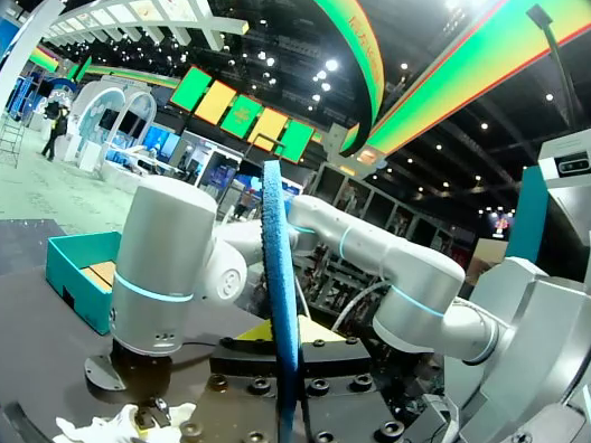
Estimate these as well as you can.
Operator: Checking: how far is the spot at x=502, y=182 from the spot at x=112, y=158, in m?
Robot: 10.845 meters.
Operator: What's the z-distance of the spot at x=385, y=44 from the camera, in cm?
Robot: 353.8 centimeters.
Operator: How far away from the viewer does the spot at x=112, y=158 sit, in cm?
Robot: 462.2 centimeters.
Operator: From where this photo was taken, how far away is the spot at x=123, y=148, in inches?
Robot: 188.3 inches.
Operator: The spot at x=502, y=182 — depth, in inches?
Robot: 195.5 inches.
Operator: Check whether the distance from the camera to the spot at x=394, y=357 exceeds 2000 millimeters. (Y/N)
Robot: Y.
